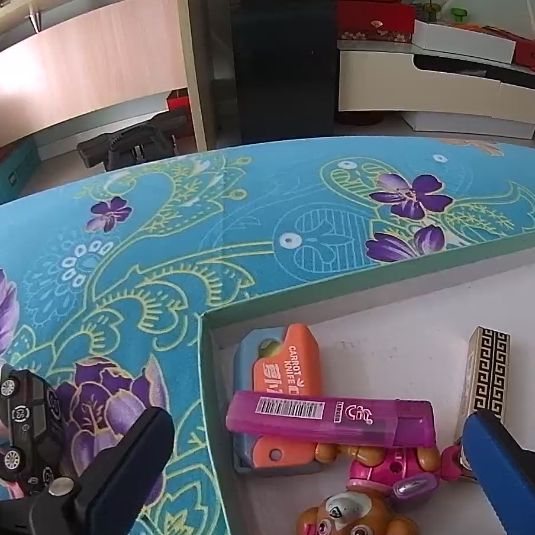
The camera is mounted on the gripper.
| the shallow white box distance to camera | 8.2in |
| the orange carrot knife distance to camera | 6.4in |
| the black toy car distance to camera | 5.1in |
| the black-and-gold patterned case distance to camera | 6.4in |
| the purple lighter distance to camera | 5.3in |
